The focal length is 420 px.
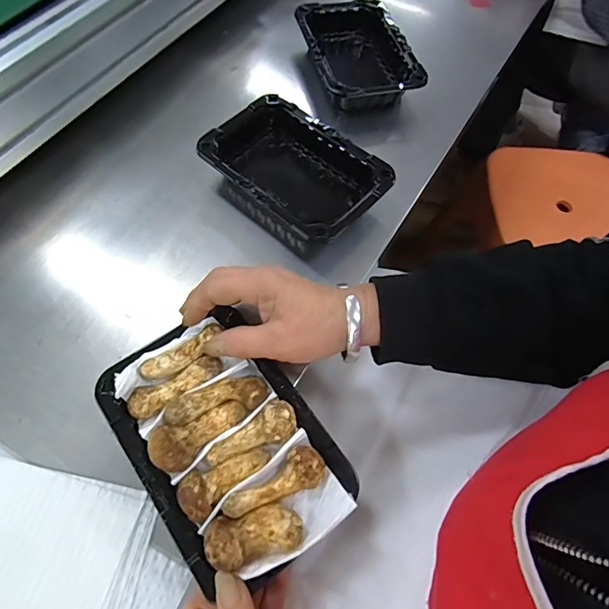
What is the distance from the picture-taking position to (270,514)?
282 millimetres

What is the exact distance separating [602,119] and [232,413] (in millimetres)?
877

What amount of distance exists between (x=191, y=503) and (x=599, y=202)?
84.6 cm

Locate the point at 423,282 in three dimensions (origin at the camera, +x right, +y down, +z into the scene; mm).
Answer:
(87, -16, 311)

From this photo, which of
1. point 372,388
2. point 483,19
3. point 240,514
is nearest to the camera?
point 240,514

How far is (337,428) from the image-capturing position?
0.407 m

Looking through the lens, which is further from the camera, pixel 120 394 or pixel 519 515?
pixel 120 394

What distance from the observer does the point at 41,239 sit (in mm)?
441

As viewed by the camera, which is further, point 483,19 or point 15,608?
point 483,19

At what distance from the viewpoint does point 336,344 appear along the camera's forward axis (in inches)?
11.97

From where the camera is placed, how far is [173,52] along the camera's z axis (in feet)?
1.766

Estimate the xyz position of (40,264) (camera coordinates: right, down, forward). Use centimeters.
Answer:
(-27.1, -4.1, 42.7)

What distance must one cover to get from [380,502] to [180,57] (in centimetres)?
56.2

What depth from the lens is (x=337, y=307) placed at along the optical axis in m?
0.312

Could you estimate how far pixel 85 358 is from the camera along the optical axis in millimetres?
377

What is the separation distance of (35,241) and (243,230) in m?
0.220

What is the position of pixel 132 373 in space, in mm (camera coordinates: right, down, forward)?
(-130, 52, 319)

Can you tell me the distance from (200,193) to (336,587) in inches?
15.52

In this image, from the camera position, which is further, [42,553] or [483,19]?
[483,19]

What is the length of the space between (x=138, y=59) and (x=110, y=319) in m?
0.329

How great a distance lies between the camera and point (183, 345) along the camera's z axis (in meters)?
0.331

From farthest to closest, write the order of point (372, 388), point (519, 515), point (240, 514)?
point (372, 388), point (240, 514), point (519, 515)

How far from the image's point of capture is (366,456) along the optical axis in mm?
382
